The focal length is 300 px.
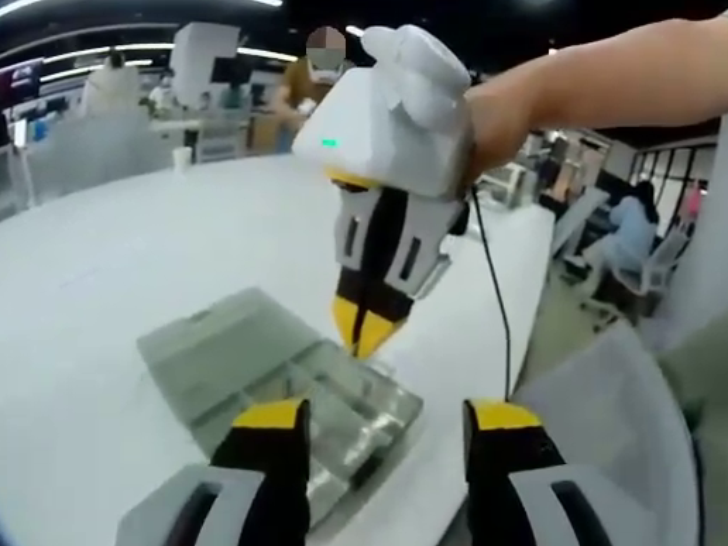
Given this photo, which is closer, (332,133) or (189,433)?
(332,133)

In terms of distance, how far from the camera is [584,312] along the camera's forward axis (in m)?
2.168

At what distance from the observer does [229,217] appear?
60.2cm

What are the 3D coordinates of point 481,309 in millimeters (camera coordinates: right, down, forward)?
(194, 61, 467)

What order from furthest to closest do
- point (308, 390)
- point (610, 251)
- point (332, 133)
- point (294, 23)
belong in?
1. point (294, 23)
2. point (610, 251)
3. point (308, 390)
4. point (332, 133)

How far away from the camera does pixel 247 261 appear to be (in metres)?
0.465

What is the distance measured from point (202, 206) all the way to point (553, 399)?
0.762 metres

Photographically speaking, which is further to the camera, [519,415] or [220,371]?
[220,371]

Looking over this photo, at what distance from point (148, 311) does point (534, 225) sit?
1.259m

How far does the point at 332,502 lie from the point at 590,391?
9.81 inches

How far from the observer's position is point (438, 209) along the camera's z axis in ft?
0.527

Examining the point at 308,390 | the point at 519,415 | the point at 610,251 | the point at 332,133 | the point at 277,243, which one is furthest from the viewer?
the point at 610,251

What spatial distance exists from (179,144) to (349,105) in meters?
2.934

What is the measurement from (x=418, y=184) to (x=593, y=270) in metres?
3.034

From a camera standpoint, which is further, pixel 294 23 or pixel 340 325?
pixel 294 23

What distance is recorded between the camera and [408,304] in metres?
0.184

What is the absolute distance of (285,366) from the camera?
0.255 metres

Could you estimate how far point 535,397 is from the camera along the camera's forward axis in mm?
278

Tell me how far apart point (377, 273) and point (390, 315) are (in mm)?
29

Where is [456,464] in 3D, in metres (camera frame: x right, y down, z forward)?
(0.084, 0.180, 0.230)

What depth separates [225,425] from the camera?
200 millimetres

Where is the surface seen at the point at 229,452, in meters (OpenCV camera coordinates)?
(-0.042, 0.054, 0.072)

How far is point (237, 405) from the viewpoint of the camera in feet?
0.695
